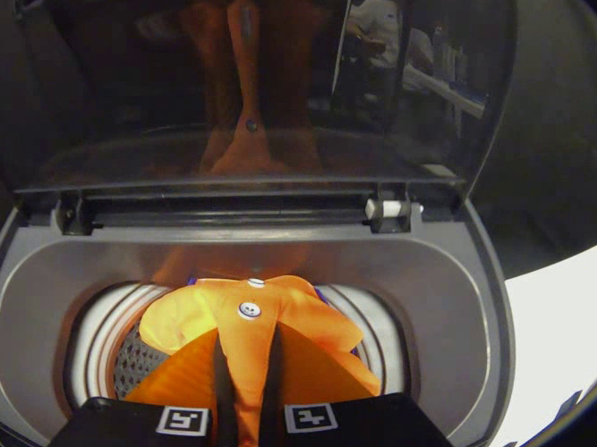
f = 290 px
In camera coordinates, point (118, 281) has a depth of 9 in.
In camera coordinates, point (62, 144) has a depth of 6 in.
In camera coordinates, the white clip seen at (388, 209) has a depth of 8 in.
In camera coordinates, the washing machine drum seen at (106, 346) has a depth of 7 in.
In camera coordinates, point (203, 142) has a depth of 7 in.
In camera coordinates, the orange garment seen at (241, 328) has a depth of 5 in.
